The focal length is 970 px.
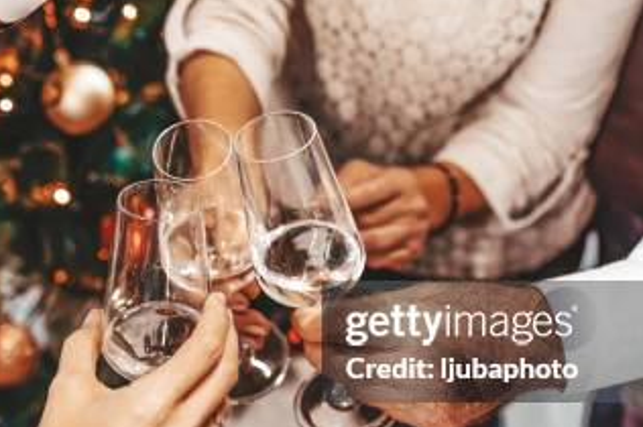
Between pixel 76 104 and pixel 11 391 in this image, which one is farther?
pixel 11 391

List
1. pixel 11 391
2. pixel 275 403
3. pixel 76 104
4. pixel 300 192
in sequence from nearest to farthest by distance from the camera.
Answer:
pixel 300 192 < pixel 76 104 < pixel 11 391 < pixel 275 403

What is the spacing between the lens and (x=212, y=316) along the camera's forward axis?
743 millimetres

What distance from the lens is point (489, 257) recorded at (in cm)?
139

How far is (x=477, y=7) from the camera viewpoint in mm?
1191

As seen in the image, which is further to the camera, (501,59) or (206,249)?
(501,59)

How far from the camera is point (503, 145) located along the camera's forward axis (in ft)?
4.10

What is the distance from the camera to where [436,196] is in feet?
4.06

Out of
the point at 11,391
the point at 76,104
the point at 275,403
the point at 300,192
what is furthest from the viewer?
the point at 275,403

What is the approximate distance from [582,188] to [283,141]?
2.12 feet

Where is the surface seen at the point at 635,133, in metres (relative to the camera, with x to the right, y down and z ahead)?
(0.40, -0.10, 1.30)

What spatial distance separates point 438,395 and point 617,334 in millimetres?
198

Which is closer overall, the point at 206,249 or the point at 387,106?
the point at 206,249

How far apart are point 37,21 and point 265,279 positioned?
55 cm

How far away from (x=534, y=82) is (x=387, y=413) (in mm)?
460

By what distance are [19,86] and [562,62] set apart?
27.4 inches

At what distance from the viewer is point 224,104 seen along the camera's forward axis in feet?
3.87

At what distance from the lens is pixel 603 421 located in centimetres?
167

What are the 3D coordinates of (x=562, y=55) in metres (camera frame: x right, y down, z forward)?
(0.29, -0.19, 1.20)

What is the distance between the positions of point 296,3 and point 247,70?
15cm

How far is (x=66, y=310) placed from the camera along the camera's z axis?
1433 mm

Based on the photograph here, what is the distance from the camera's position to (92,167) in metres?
1.36

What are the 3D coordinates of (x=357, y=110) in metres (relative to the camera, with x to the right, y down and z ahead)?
(0.05, -0.14, 1.35)
